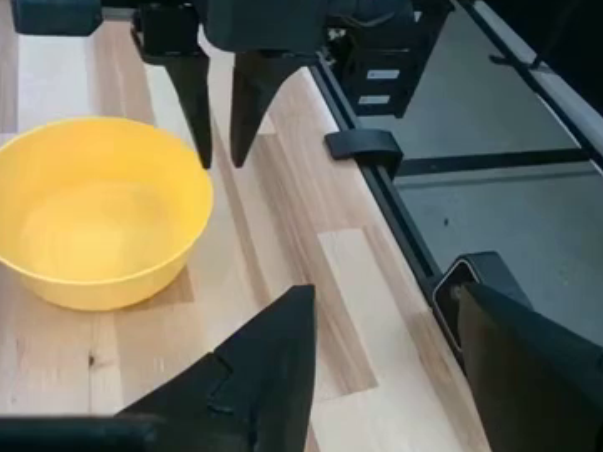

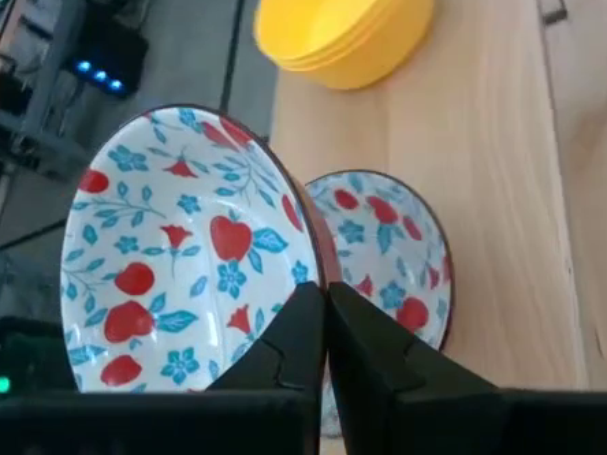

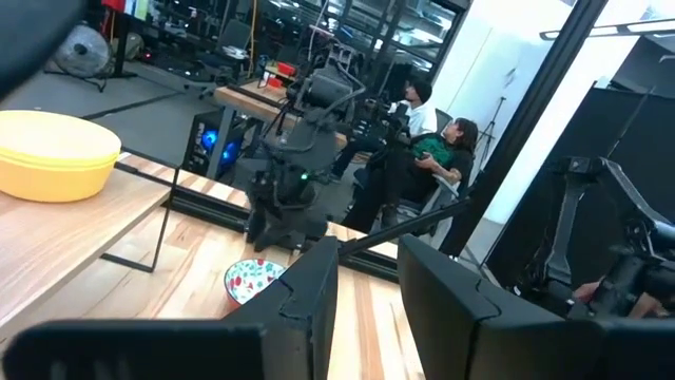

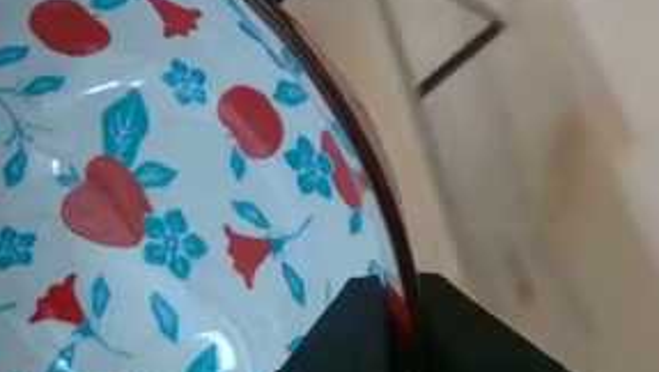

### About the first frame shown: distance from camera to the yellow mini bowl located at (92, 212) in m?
The depth at the yellow mini bowl located at (92, 212) is 0.340 meters.

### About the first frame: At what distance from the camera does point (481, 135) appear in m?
Looking through the camera, point (481, 135) is about 1.898 meters away.

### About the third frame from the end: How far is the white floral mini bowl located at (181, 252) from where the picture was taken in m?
The white floral mini bowl located at (181, 252) has a depth from the camera of 0.166 meters.

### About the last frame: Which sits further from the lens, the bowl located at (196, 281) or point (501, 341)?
From the camera's viewpoint, the farther of point (501, 341) and the bowl located at (196, 281) is the bowl located at (196, 281).

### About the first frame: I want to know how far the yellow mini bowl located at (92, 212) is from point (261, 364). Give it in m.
The straight-line distance between the yellow mini bowl located at (92, 212) and point (261, 364) is 0.296 meters.

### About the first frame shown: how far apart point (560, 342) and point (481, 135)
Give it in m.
The distance from point (560, 342) to point (481, 135) is 1.953 meters.

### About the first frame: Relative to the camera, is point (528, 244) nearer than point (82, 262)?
nope

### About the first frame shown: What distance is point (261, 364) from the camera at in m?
Point (261, 364) has a depth from the camera of 0.072 meters.

